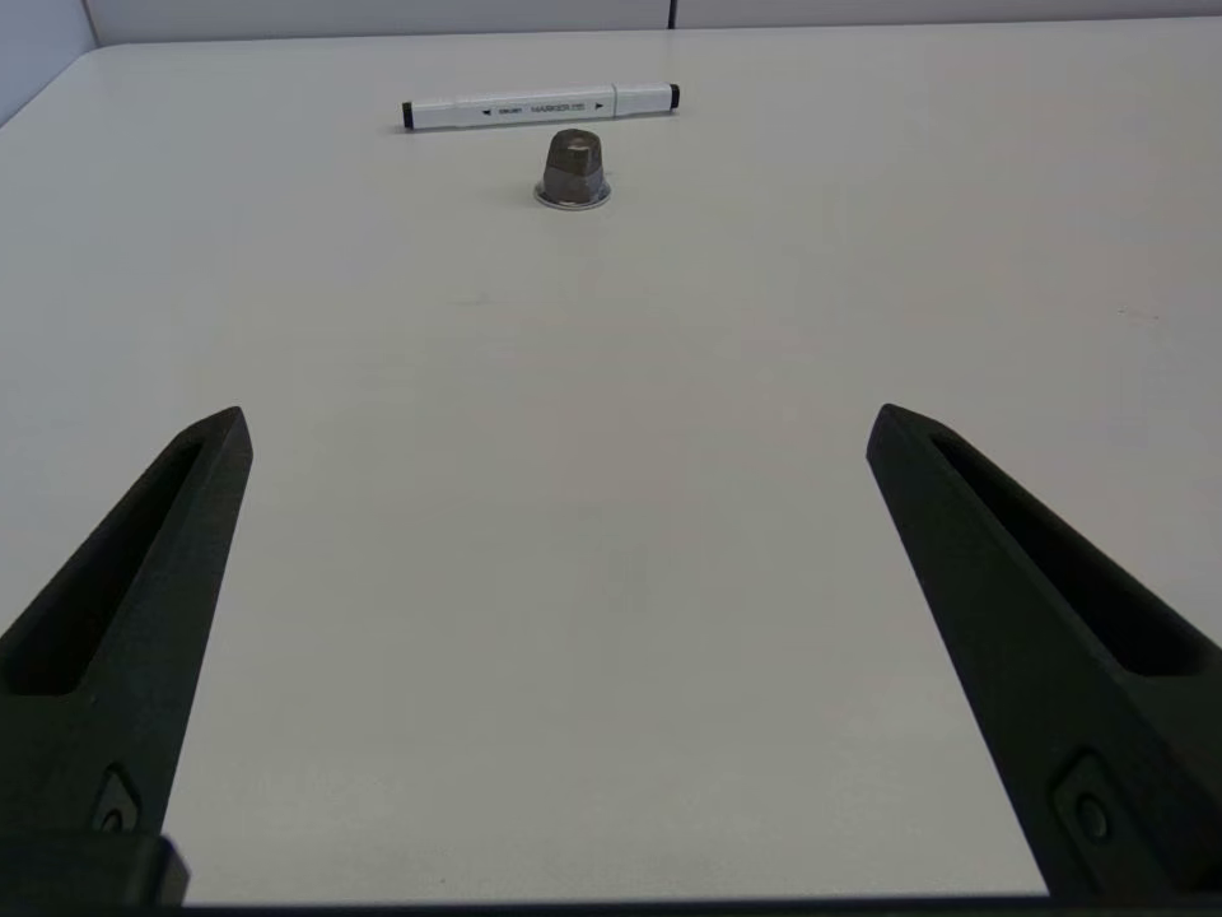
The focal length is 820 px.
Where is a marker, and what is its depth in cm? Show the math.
Position in the image: (618, 99)
Endpoints: (404, 115), (677, 96)
Apparent size = √((677 - 404)² + (115 - 96)²) = 274 px
True size ≈ 15.3 cm
Distance from the camera = focal length · true size / apparent size = 820 · 15.3 / 274 = 45.8 cm
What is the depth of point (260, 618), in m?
0.218
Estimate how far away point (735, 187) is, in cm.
39.7
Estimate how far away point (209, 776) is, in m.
0.187
